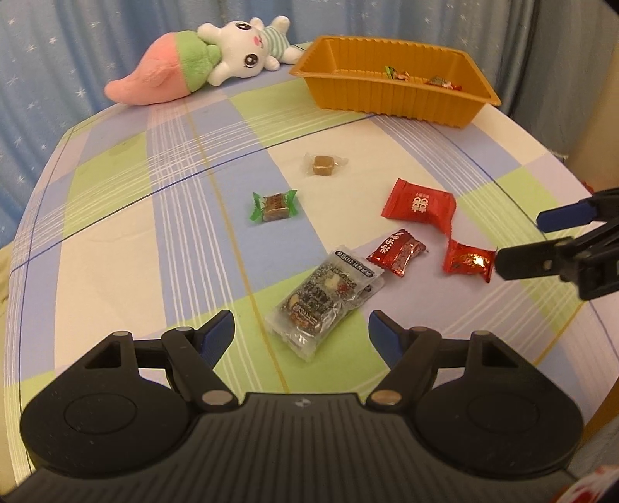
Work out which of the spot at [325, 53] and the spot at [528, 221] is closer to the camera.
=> The spot at [528, 221].
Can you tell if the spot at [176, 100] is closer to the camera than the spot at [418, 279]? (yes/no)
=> No.
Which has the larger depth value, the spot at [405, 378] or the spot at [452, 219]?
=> The spot at [452, 219].
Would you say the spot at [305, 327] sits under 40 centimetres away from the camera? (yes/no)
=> Yes.
